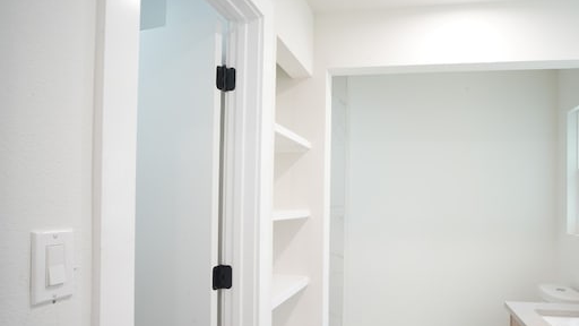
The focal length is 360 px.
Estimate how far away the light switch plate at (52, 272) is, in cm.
62.1
